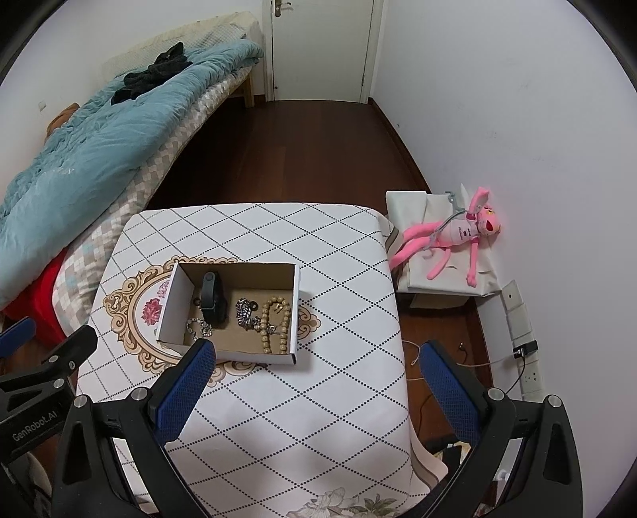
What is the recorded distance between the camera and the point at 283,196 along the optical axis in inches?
43.80

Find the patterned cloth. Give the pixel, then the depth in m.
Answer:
(319, 399), 0.290 m

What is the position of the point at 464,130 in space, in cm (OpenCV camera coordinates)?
(56.6, -53.8, 70.2)

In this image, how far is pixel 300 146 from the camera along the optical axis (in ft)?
4.43

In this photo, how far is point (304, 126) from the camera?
1.51 m

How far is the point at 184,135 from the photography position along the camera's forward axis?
2.269ft

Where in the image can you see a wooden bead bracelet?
(275,323)

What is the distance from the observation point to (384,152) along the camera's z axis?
1.38m

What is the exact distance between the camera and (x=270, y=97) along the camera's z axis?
1747 mm

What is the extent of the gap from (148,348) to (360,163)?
1.33 metres

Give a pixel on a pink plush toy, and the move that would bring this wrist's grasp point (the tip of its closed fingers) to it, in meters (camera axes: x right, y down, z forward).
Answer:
(454, 235), offset (0.441, -0.149, 0.566)

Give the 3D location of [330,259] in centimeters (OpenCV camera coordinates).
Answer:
(2.2, -1.9, 40.4)

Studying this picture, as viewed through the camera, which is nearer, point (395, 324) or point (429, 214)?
point (395, 324)

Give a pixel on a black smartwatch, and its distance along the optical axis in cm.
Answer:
(211,301), 30.3 cm

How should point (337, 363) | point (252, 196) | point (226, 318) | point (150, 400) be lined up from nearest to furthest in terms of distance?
point (150, 400)
point (337, 363)
point (226, 318)
point (252, 196)

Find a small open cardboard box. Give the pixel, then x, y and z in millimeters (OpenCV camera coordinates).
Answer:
(167, 303), at (-194, 42, 276)

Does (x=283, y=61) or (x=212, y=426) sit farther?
(x=283, y=61)

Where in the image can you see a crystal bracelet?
(197, 329)

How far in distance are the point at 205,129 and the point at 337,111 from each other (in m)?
1.05

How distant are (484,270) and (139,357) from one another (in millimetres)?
912

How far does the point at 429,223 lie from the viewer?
76.4cm

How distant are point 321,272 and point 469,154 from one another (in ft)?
2.55

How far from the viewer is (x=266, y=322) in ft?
1.08
